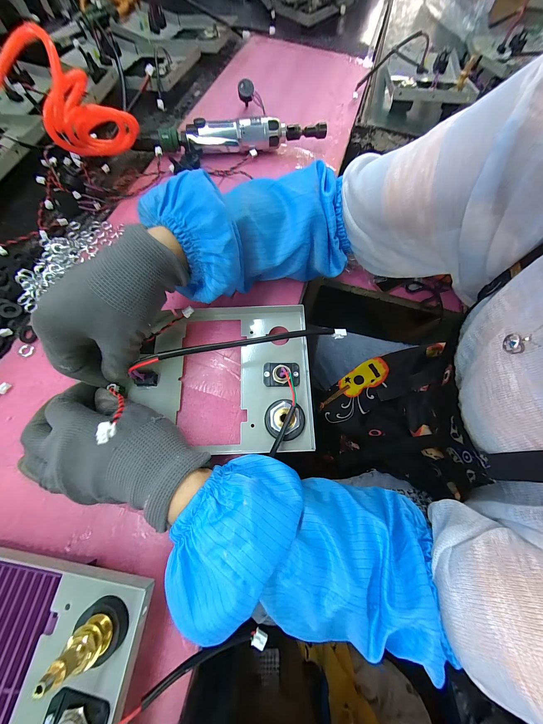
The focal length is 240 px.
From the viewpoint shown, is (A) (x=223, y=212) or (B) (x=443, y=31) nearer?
(A) (x=223, y=212)

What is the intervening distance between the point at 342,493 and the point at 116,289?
250 millimetres

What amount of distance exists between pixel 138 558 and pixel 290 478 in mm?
142

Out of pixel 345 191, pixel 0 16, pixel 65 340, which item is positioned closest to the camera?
pixel 65 340

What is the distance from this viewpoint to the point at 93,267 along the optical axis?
16.2 cm

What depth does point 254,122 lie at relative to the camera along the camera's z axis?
359 mm

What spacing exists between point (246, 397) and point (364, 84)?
674 mm

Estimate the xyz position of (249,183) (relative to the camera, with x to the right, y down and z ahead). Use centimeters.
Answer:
(-2.1, -17.3, 23.1)

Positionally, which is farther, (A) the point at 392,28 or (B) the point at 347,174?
(A) the point at 392,28

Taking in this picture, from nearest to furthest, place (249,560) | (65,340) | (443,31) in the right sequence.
(249,560)
(65,340)
(443,31)

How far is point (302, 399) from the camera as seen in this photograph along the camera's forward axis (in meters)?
0.238

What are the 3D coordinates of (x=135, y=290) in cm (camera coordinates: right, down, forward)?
(-9.5, -5.0, 16.8)

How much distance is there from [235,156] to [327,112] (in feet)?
0.801

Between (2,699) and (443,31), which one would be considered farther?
(443,31)

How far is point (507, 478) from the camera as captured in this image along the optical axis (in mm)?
181

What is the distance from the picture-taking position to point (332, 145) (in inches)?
16.45

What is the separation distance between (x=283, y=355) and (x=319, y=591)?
0.189 metres

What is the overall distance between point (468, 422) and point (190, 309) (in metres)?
0.271

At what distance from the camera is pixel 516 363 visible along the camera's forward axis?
0.562ft

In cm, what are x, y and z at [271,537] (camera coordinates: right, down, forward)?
(0.0, 11.5, 15.6)

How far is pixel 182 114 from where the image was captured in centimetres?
42.1

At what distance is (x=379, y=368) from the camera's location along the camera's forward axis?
44.2cm

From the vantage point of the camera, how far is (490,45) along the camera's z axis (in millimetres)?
595
